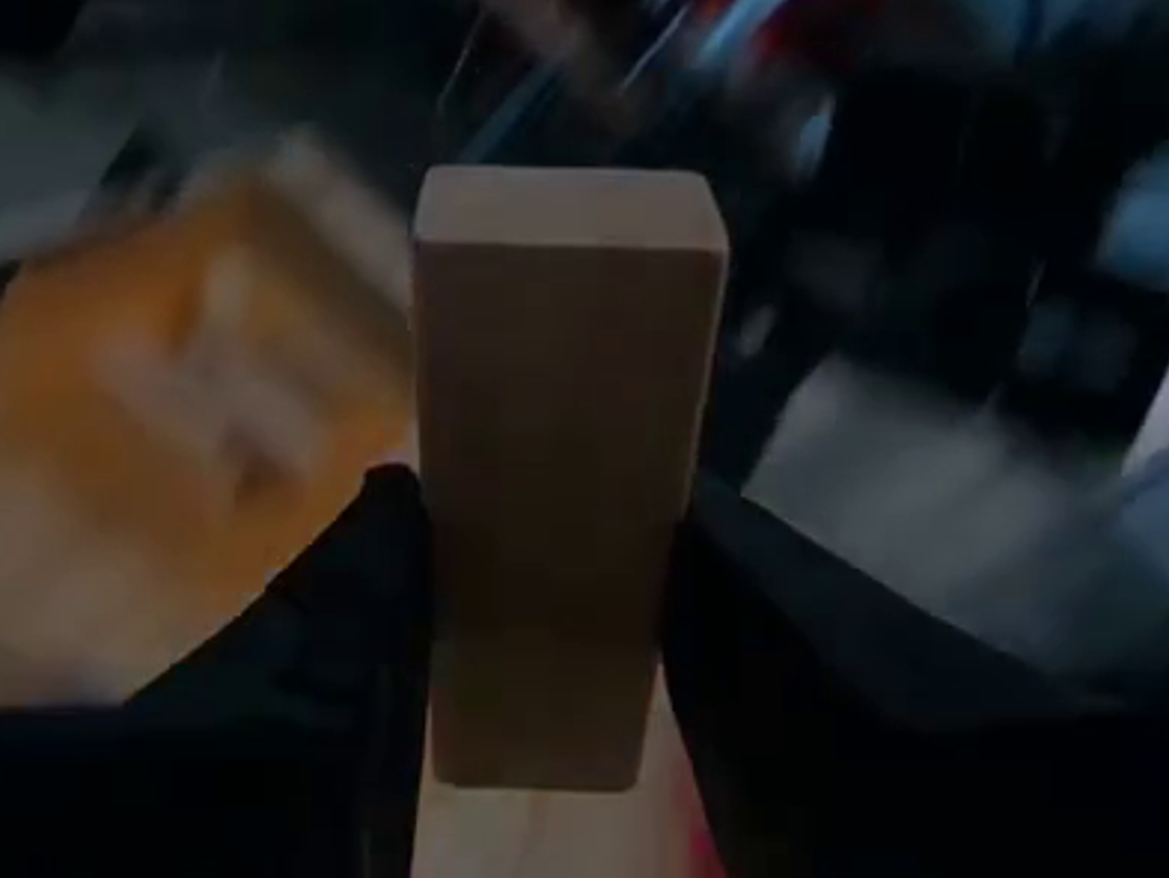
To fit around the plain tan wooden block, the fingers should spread 2.4 cm.
